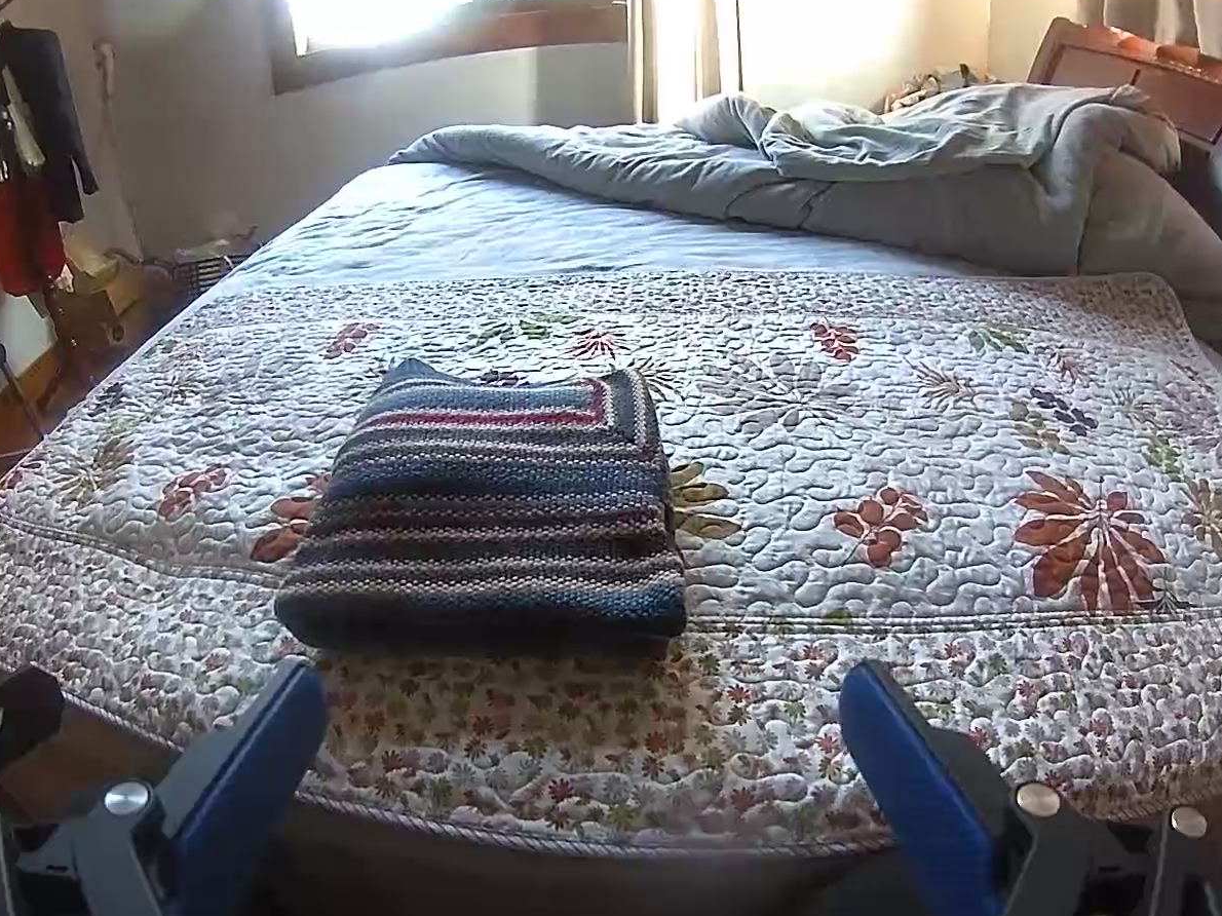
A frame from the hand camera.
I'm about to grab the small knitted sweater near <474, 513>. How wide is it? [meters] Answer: approximately 0.236 meters
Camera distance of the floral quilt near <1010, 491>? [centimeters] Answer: approximately 44.9 centimeters
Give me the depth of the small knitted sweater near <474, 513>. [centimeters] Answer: approximately 40.0 centimeters
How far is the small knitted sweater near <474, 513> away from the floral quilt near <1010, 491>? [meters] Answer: approximately 0.437 meters
